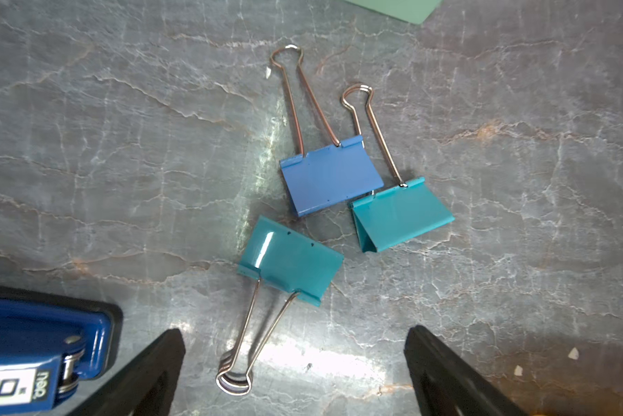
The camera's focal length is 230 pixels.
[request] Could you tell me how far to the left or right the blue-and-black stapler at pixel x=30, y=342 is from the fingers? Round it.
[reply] left by 0.12 meters
